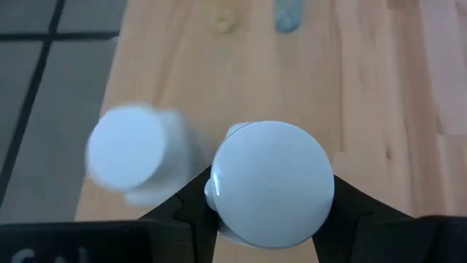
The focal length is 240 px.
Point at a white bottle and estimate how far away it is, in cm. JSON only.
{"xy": [270, 187], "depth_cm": 7.3}
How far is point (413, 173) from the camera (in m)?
0.287
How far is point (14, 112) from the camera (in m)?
1.463
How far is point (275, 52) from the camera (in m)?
0.198
